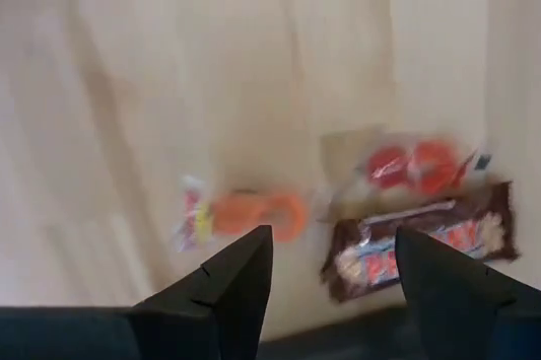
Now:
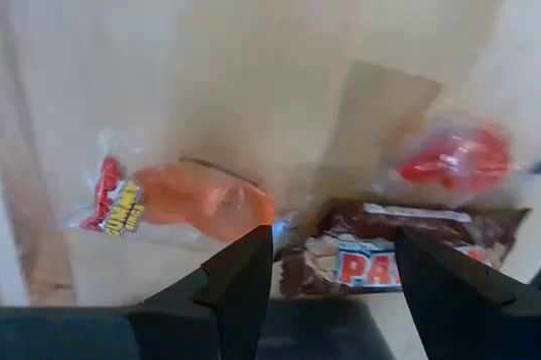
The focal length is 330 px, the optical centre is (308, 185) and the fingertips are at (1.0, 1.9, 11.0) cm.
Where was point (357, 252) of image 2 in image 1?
[373, 253]
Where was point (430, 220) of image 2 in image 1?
[421, 215]
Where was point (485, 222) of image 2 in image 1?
[473, 201]
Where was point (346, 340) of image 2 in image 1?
[409, 336]
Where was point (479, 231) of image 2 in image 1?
[469, 210]
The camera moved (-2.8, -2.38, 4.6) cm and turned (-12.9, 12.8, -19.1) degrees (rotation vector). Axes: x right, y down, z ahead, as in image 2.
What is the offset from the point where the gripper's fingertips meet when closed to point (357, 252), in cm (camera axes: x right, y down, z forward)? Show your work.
Same point in image 1: (373, 253)
Lens distortion: small
Corrected for the turn = (373, 253) rotated by (12.9, -12.8, 19.1) degrees = (286, 183)
Parallax in x = 286 - 357 = -71 px
Pixels from centre = 286 - 308 = -22 px
Depth = (focal length * move right - pixels from centre * move ahead) / parallax = (330 * (-2.8) - (-22) * 4.6) / (-71) = (-924 - (-101.2)) / (-71) = -822.8 / (-71) = 11.6 cm
Right of the camera = (x - centre x) * depth / focal length = (357 - 308) * 11.6 / 330 = 1.7 cm
Down from the camera = (y - centre y) * depth / focal length = (252 - 185) * 11.6 / 330 = 2.4 cm
From the fingertips = (right, down, depth) - fingertips = (1.7, 2.4, 11.6) - (1.0, 1.9, 11.0) = (0.7, 0.5, 0.6) cm
Between the fingers? yes
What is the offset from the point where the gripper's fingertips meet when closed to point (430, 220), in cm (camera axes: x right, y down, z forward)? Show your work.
Same point in image 1: (421, 215)
Lens distortion: small
Corrected for the turn = (421, 215) rotated by (12.9, -12.8, 19.1) degrees = (341, 164)
Parallax in x = 341 - 430 = -89 px
Pixels from centre = 341 - 308 = 33 px
Depth = (focal length * move right - pixels from centre * move ahead) / parallax = (330 * (-2.8) - 33 * 4.6) / (-89) = (-924 - 151.8) / (-89) = -1075.8 / (-89) = 12.1 cm
Right of the camera = (x - centre x) * depth / focal length = (430 - 308) * 12.1 / 330 = 4.5 cm
Down from the camera = (y - centre y) * depth / focal length = (220 - 185) * 12.1 / 330 = 1.3 cm
From the fingertips = (right, down, depth) - fingertips = (4.5, 1.3, 12.1) - (1.0, 1.9, 11.0) = (3.5, -0.6, 1.1) cm
Between the fingers? maybe
